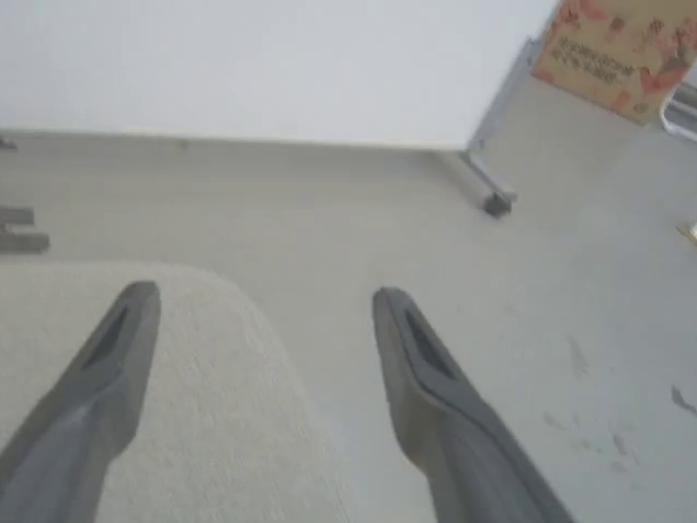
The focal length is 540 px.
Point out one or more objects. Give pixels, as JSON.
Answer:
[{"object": "pale floor", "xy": [584, 386]}]

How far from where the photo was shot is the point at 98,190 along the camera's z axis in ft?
3.420

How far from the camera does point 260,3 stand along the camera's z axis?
95.3 centimetres

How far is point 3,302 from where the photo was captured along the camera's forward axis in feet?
1.155

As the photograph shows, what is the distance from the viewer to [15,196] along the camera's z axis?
3.082ft

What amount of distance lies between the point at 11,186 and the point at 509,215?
1220mm

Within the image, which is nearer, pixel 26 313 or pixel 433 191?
pixel 26 313

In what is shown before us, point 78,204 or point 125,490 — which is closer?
point 125,490

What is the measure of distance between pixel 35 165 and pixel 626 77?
2039 millimetres

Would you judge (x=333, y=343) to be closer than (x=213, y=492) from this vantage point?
No

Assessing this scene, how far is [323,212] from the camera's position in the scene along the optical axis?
125.5cm

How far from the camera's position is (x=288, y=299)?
998 millimetres

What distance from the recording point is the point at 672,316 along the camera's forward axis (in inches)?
53.82

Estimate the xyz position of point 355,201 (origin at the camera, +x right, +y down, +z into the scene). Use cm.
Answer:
(1.5, -14.6, 133.8)

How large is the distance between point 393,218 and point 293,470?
1029mm

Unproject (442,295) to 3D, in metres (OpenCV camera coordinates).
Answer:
(0.188, 0.070, 1.176)

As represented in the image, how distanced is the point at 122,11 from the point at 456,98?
2.583 feet

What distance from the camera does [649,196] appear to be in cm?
187.1
